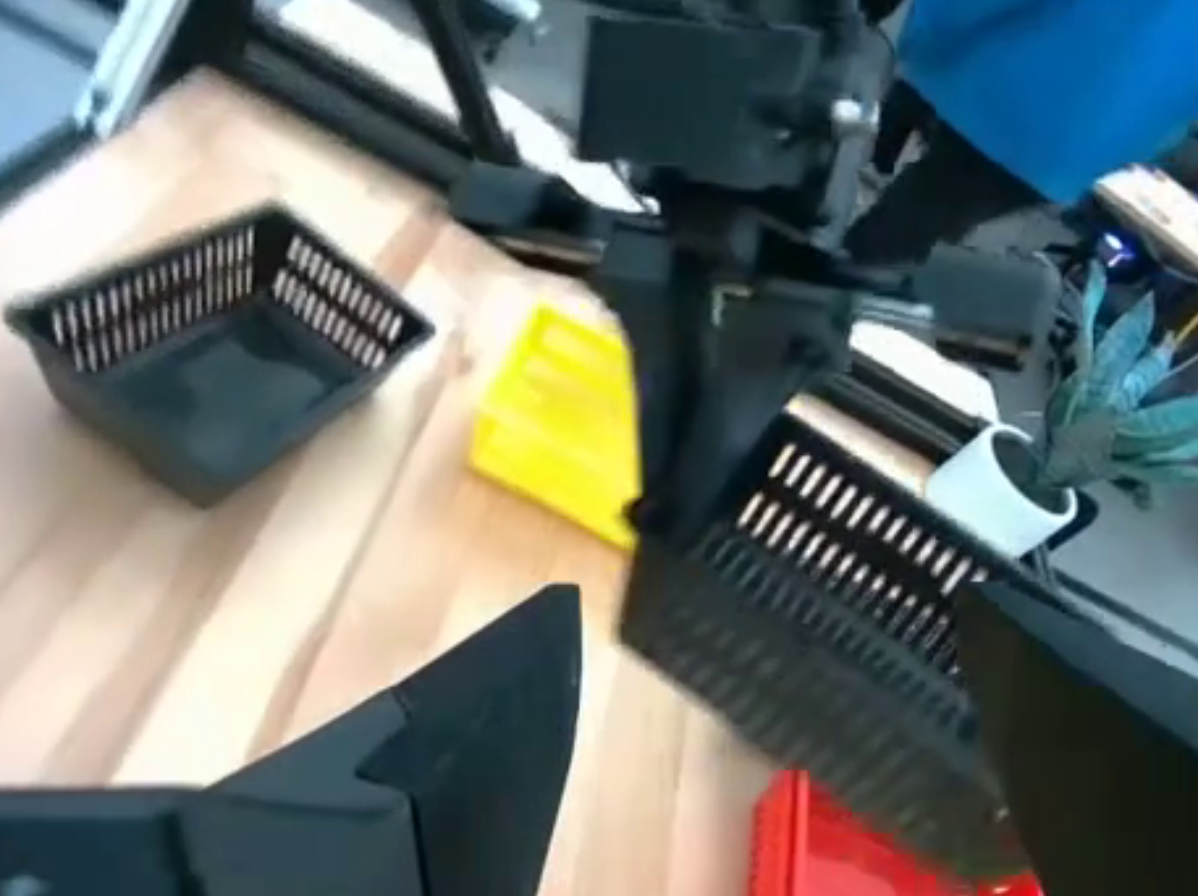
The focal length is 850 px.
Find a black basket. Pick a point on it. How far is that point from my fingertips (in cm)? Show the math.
Where the fingertips would meet: pixel (767, 617), depth ≈ 10.9 cm
Black basket: pixel (208, 349), depth ≈ 43.7 cm
Forward = object depth - fingertip depth = 43.7 - 10.9 = 32.8 cm
Right of the fingertips ≈ -25.7 cm
Down from the fingertips ≈ -8.2 cm
Distance = √(forward² + right² + down²) = √(32.8² + (-25.7)² + (-8.2)²) = 42.5 cm
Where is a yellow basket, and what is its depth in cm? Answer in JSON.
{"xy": [554, 449], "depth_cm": 45.2}
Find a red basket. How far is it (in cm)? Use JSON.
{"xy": [837, 886], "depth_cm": 43.3}
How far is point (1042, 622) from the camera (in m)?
0.09
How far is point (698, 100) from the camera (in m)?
0.18
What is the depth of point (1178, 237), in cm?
231.0
